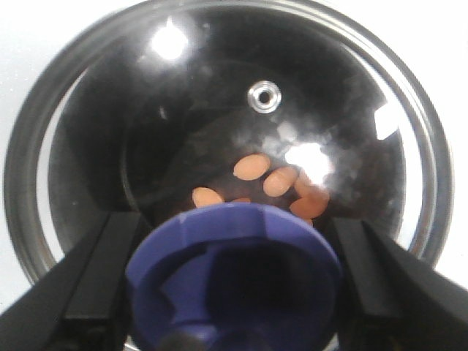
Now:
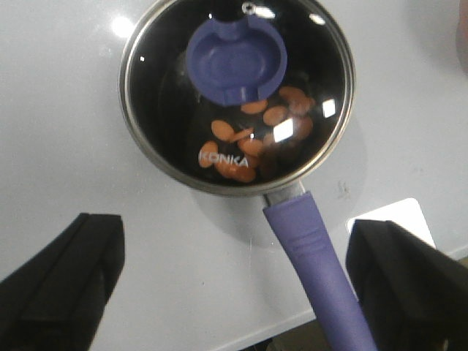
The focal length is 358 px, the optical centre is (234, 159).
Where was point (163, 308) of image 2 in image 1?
out of view
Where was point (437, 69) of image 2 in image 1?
out of view
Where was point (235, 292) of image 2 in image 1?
out of view
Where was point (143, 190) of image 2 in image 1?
hidden
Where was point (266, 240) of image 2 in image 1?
hidden
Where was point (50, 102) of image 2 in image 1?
out of view
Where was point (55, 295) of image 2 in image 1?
on the gripper
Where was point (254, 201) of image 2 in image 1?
hidden
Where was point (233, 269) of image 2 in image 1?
out of view
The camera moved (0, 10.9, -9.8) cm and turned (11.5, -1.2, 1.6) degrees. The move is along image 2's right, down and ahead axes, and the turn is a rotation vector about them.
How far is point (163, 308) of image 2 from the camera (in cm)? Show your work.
Same point in image 1: out of view, so can't triangulate
Depth: about 33.4 cm
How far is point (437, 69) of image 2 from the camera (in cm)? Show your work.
Same point in image 1: out of view, so can't triangulate
Depth: about 34.9 cm
